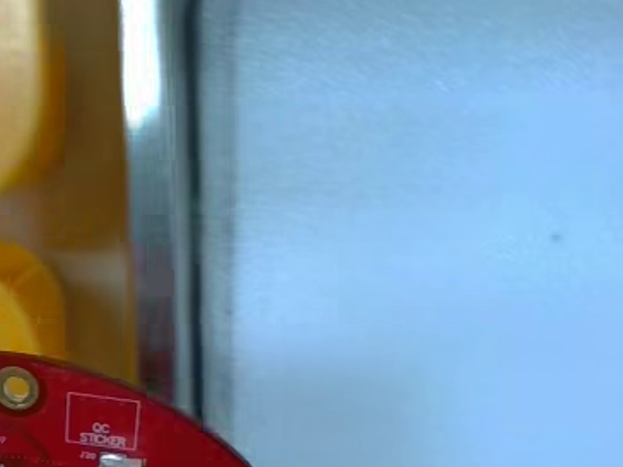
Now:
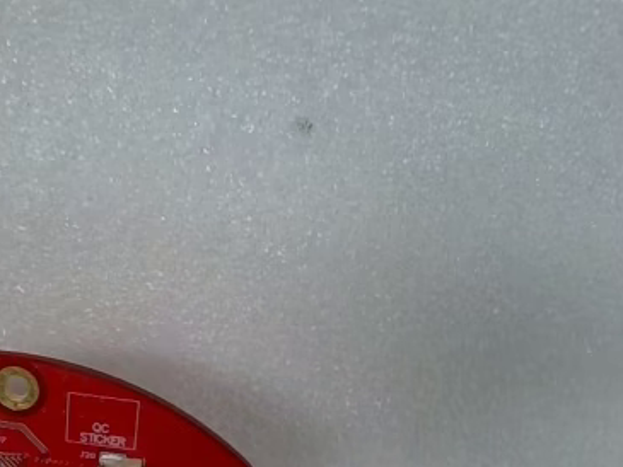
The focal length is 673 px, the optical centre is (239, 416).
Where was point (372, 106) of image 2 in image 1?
[590, 226]
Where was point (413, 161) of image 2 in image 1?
[611, 252]
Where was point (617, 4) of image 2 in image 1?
out of view
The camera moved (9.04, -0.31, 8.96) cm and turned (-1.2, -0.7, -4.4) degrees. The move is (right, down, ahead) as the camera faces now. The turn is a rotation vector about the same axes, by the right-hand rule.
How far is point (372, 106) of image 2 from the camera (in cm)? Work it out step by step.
Same point in image 1: (590, 226)
Lens distortion: small
Without the rotation = (590, 226) rotated by (1.2, 0.7, 4.4) degrees = (617, 238)
Parallax in x = 617 - 372 = 245 px
Pixels from centre = 617 - 239 = 378 px
Depth = (focal length × move right - pixels from centre × move ahead) / parallax = (673 × 9.04 - 378 × 8.96) / 245 = (6083.92 - 3386.88) / 245 = 2697.04 / 245 = 11.0 cm
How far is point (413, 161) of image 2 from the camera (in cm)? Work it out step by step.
Same point in image 1: (611, 252)
Lens distortion: small
Without the rotation = (611, 252) rotated by (1.2, 0.7, 4.4) degrees = (636, 266)
Parallax in x = 636 - 413 = 223 px
Pixels from centre = 636 - 239 = 397 px
Depth = (focal length × move right - pixels from centre × move ahead) / parallax = (673 × 9.04 - 397 × 8.96) / 223 = (6083.92 - 3557.12) / 223 = 2526.8 / 223 = 11.3 cm
